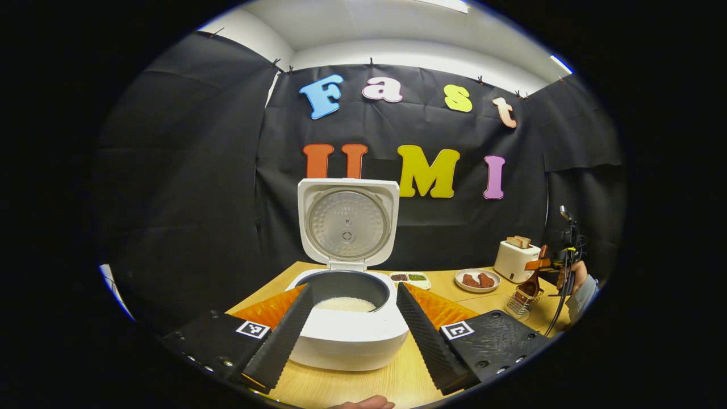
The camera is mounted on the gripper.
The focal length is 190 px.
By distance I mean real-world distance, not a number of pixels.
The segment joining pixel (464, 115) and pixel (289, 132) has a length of 0.936 m.
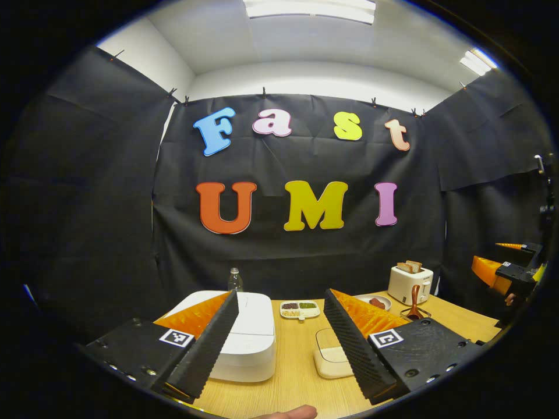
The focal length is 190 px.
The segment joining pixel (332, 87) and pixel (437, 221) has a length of 1.207 m.
